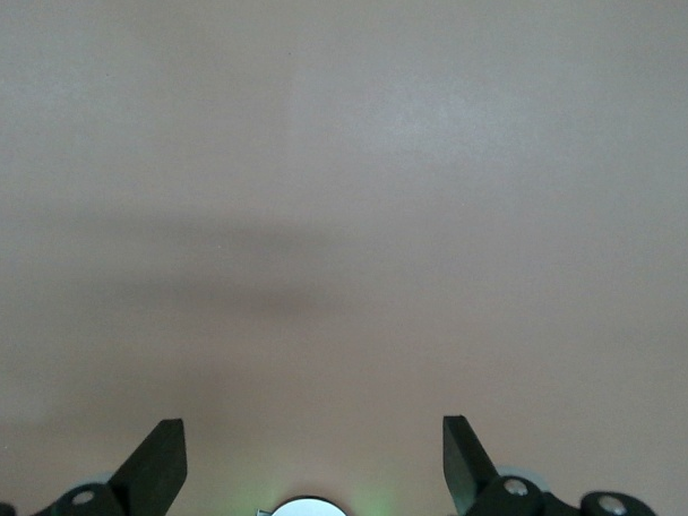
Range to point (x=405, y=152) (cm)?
About 58.8 centimetres.
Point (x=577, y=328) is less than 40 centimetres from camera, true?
Nope.
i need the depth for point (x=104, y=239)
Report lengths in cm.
About 62.2 centimetres.
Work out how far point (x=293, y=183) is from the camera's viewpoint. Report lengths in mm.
About 600 millimetres.
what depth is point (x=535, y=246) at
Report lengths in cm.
About 61.0 centimetres.
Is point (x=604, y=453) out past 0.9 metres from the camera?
Nope.
